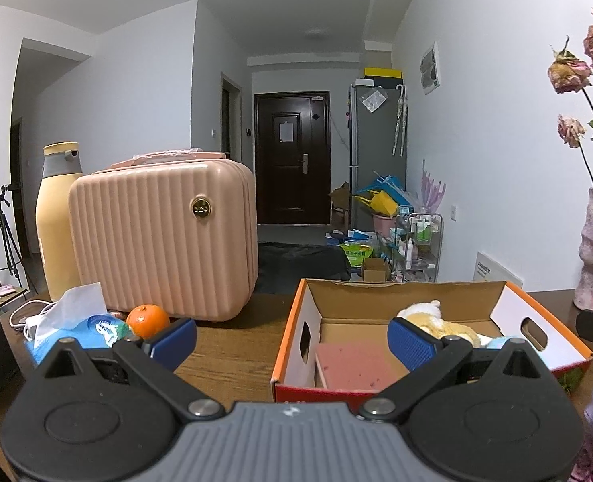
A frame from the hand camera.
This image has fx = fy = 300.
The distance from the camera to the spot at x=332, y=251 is 1196 mm.
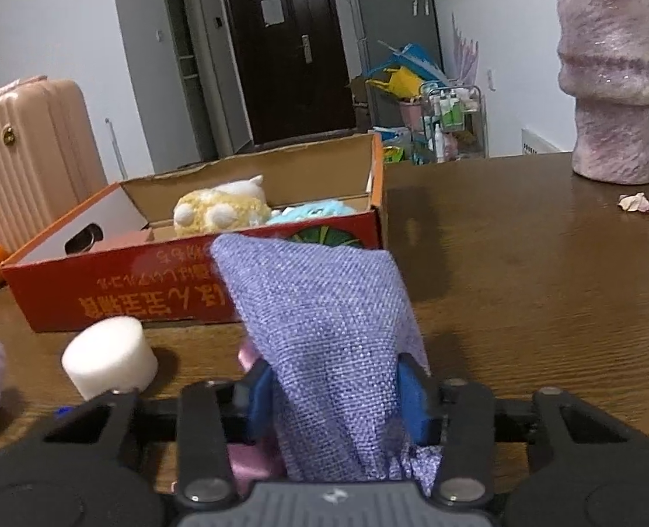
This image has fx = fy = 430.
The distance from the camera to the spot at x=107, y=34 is 2295 mm.
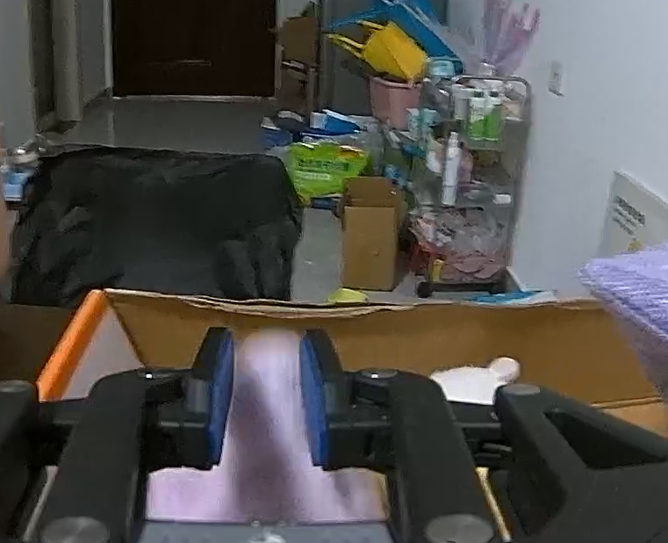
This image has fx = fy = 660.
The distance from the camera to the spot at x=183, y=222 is 1098 mm.
